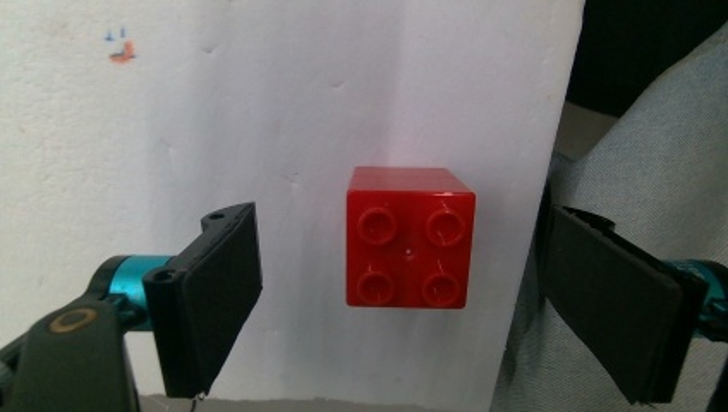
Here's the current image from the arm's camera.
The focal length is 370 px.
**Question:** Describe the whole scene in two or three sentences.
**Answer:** A red toy brick with four round studs facing the camera sits against a white board that has a small orange and blue mark near its upper left. Two black gripper jaws with teal parts reach in from the left and right. Pale blue denim-like fabric and a dark area are visible on the right.

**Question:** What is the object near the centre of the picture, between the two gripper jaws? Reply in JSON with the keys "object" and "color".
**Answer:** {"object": "toy building brick", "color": "red"}

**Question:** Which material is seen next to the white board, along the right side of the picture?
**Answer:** Light blue denim-like fabric

**Question:** For this image, is the spot at [184, 148] less than 2.8 inches away from the camera?
**Answer:** Nope.

**Question:** The spot at [126, 124] — depth? Measure in inches.
**Answer:** Its depth is about 5.1 inches.

**Question:** Is the red brick at pixel [411, 237] located more distant from the camera compared to the spot at [242, 170]?
**Answer:** Nope.

**Question:** How long would a straight line from the red brick at pixel [411, 237] to the spot at [184, 148] be? Measure in inches.
**Answer:** That's roughly 3.5 inches.

